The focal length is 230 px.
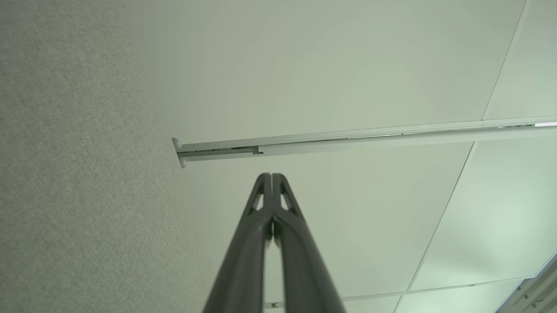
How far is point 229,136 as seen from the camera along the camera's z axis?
2.252ft

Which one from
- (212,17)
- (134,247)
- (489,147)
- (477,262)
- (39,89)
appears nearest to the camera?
(39,89)

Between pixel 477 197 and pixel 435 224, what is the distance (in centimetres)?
16.6

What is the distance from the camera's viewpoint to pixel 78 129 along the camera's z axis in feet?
0.590

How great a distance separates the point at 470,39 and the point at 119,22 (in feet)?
2.347

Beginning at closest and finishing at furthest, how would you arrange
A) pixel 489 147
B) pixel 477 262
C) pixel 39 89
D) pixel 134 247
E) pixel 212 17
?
1. pixel 39 89
2. pixel 134 247
3. pixel 212 17
4. pixel 489 147
5. pixel 477 262

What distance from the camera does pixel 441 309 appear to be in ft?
3.953

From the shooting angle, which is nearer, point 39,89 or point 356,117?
point 39,89

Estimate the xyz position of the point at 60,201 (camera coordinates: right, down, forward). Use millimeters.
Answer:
(-156, 32, 157)

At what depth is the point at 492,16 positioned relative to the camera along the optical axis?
511mm

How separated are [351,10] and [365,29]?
0.171ft

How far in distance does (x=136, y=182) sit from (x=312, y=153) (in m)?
0.525

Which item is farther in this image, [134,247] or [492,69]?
[492,69]

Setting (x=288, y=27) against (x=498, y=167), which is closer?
(x=288, y=27)

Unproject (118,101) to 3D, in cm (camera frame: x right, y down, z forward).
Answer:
(-17.0, -5.8, 23.5)

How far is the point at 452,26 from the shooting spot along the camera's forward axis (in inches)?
20.36

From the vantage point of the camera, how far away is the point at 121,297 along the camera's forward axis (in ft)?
0.676

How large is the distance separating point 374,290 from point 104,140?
1.223m

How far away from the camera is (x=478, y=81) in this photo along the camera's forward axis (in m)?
0.580

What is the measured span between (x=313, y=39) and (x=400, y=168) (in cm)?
46.6

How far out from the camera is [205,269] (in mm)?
450

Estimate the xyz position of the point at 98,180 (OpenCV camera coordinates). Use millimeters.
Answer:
(-157, 21, 195)

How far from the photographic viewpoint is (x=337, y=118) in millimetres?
645
